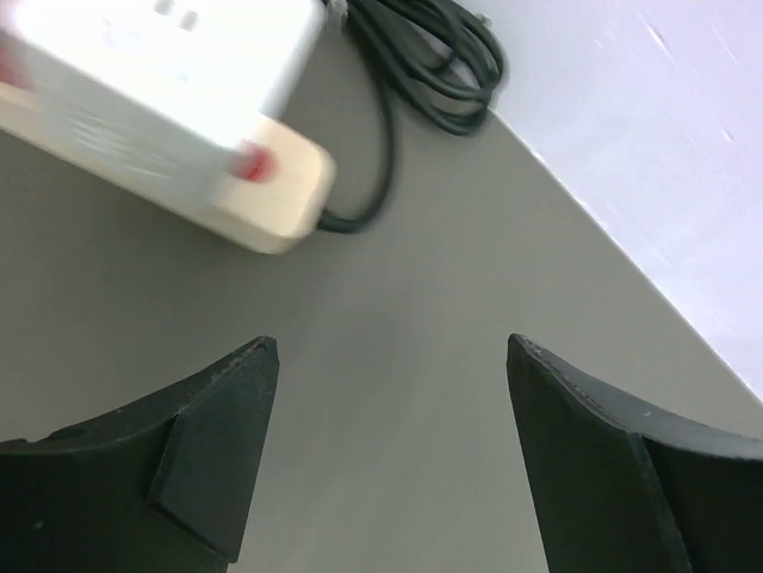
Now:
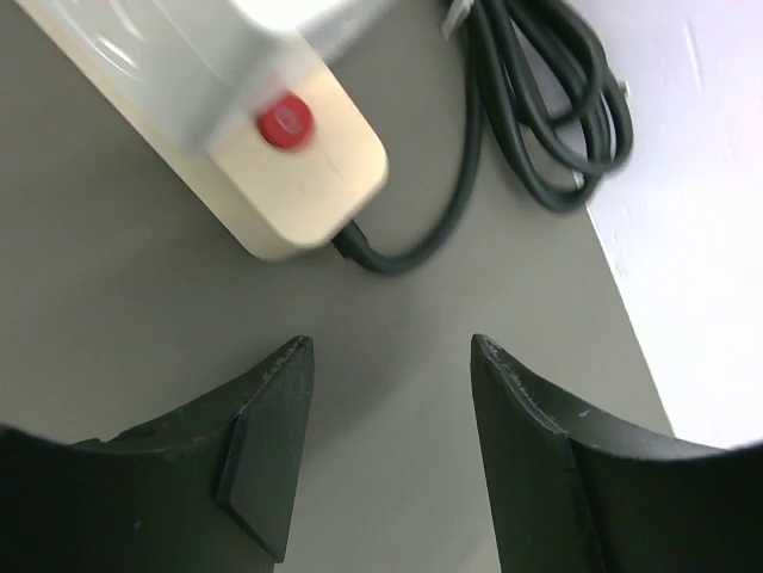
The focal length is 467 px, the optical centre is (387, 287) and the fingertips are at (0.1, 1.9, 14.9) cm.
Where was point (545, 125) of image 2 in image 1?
[431, 74]
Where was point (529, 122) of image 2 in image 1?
[419, 76]
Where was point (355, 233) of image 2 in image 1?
[325, 214]
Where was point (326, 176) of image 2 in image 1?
[295, 186]
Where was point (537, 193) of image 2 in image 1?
[446, 127]
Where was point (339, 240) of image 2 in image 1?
[318, 225]
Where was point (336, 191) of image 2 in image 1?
[304, 193]
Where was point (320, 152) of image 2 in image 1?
[287, 172]
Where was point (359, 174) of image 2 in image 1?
[317, 176]
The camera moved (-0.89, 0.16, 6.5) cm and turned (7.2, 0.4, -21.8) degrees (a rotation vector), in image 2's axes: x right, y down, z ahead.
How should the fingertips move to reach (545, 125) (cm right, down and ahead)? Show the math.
Match in image 1: (431, 74)
Lens distortion: small
Corrected for the turn = (431, 74) rotated by (-7.2, -0.4, 21.8) degrees = (488, 169)
Shift in x = 488 - 545 = -57 px
Pixels from centre = 488 - 387 = 101 px
Depth = (focal length * move right - pixels from centre * move ahead) / shift = (467 * (-0.89) - 101 * 6.5) / (-57) = (-415.63 - 656.5) / (-57) = -1072.13 / (-57) = 18.8 cm
Right of the camera = (x - centre x) * depth / focal length = (545 - 387) * 18.8 / 467 = 6.4 cm
Down from the camera = (y - centre y) * depth / focal length = (125 - 287) * 18.8 / 467 = -6.5 cm
Offset = (right, down, depth) - fingertips = (6.4, -6.5, 18.8) - (0.1, 1.9, 14.9) = (6.3, -8.4, 3.9) cm
Between the fingers? no
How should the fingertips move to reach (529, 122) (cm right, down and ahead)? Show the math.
Match in image 1: (419, 76)
Lens distortion: small
Corrected for the turn = (419, 76) rotated by (-7.2, -0.4, 21.8) degrees = (476, 167)
Shift in x = 476 - 529 = -53 px
Pixels from centre = 476 - 387 = 89 px
Depth = (focal length * move right - pixels from centre * move ahead) / shift = (467 * (-0.89) - 89 * 6.5) / (-53) = (-415.63 - 578.5) / (-53) = -994.13 / (-53) = 18.8 cm
Right of the camera = (x - centre x) * depth / focal length = (529 - 387) * 18.8 / 467 = 5.7 cm
Down from the camera = (y - centre y) * depth / focal length = (122 - 287) * 18.8 / 467 = -6.6 cm
Offset = (right, down, depth) - fingertips = (5.7, -6.6, 18.8) - (0.1, 1.9, 14.9) = (5.6, -8.5, 3.9) cm
Between the fingers? no
